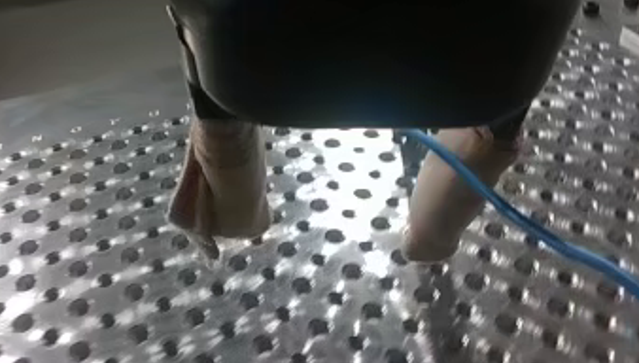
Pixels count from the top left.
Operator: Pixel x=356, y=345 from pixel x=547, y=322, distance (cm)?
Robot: 6.5 cm
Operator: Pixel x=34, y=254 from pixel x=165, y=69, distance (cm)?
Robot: 15.1 cm
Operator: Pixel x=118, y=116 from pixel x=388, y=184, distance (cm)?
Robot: 15.4 cm
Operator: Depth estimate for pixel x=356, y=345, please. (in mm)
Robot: 193 mm
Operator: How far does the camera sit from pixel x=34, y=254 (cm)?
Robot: 23.5 cm
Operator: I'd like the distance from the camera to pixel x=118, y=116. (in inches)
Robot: 12.2 in
